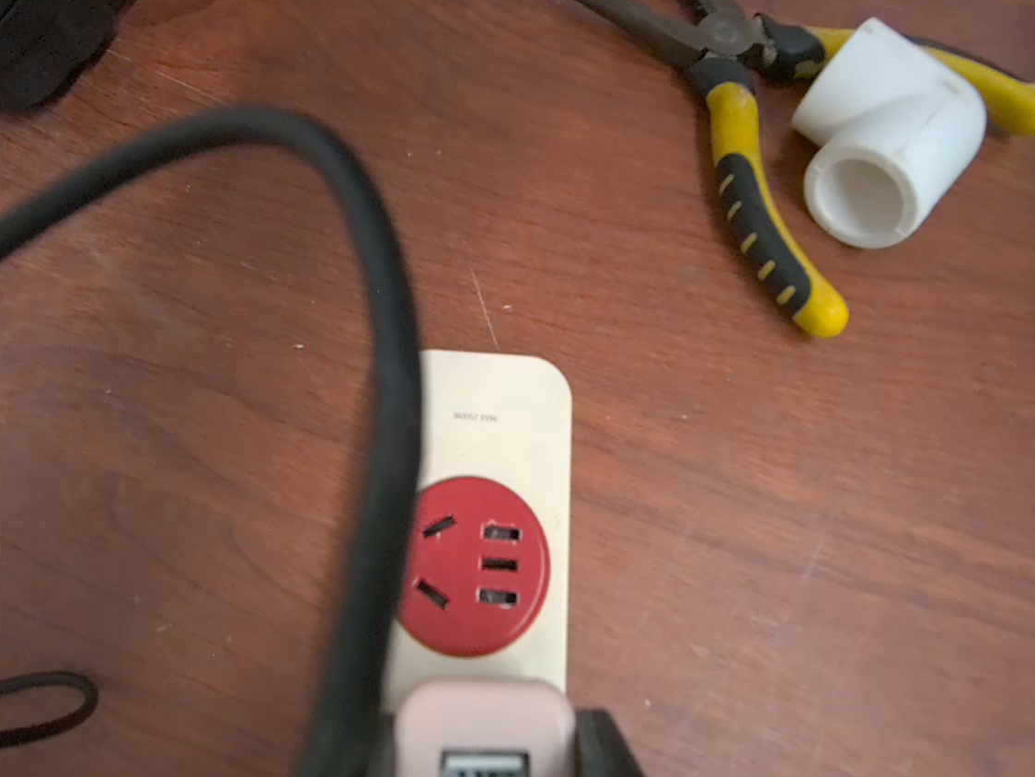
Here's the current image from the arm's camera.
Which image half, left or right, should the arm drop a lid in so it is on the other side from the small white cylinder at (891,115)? Left
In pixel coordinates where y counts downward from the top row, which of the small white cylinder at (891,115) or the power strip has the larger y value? The power strip
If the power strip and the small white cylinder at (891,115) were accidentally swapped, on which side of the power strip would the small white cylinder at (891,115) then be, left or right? Left
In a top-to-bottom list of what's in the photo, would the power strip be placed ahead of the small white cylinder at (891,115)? No
